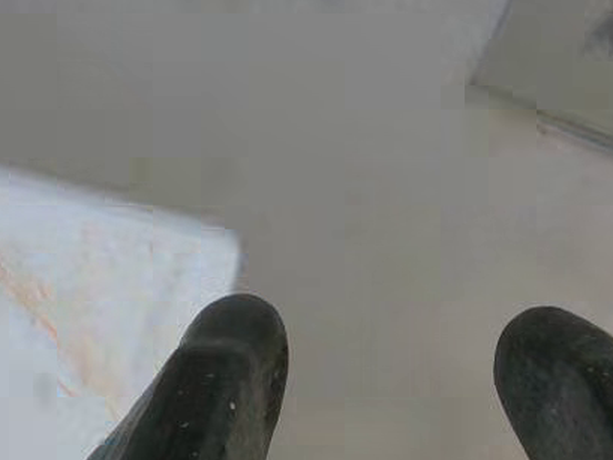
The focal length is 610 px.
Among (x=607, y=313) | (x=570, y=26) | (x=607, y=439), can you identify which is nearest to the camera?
(x=607, y=439)

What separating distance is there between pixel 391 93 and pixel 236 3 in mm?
153

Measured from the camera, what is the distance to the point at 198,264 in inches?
12.82

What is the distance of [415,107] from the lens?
0.555 metres

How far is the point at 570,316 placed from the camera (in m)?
0.090

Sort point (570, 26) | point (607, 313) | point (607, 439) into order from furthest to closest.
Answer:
1. point (607, 313)
2. point (570, 26)
3. point (607, 439)

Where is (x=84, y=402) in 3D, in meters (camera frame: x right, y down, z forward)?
(-0.088, 0.069, 0.245)

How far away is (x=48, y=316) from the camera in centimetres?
27.8

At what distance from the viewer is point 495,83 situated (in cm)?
53.7

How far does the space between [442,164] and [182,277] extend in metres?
0.332

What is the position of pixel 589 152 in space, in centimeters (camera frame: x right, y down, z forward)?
(26.3, -7.3, 55.5)

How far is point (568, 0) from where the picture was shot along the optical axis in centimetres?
50.1

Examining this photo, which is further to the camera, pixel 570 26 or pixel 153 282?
pixel 570 26

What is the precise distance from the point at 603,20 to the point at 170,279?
0.419 m

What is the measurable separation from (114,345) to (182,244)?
7.5 cm

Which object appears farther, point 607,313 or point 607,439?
point 607,313

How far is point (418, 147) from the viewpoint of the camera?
57.0 cm

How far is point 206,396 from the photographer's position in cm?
6.7

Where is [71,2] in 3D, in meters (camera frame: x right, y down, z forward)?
(-0.199, -0.193, 0.549)

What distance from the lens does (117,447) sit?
0.064 metres

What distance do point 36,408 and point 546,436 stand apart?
0.702ft

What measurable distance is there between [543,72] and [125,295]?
40.8 centimetres

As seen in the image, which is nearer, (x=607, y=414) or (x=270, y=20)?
(x=607, y=414)
